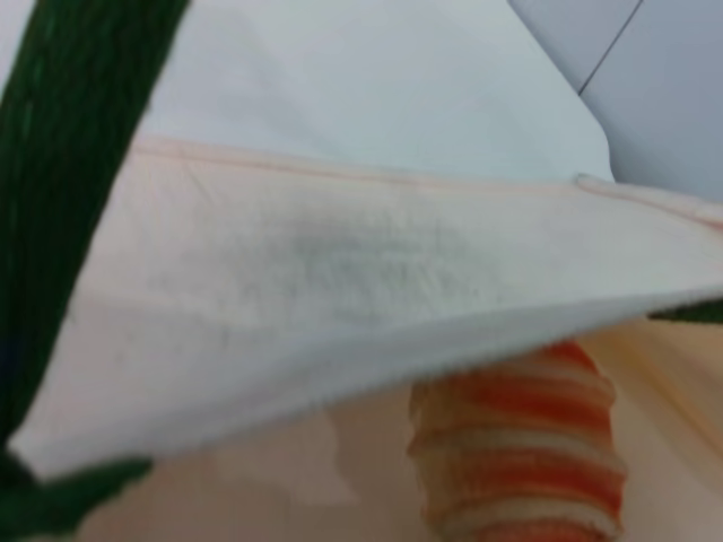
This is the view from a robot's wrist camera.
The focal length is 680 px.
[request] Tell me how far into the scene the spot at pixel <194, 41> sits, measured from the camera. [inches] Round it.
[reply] 16 inches
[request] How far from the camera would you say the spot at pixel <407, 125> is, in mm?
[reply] 411 millimeters
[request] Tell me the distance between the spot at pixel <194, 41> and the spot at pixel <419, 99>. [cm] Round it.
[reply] 14 centimeters
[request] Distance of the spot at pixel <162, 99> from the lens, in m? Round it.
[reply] 0.36 meters
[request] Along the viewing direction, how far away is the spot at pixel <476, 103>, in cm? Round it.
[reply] 45 centimeters
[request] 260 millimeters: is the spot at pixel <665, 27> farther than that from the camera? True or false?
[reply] true
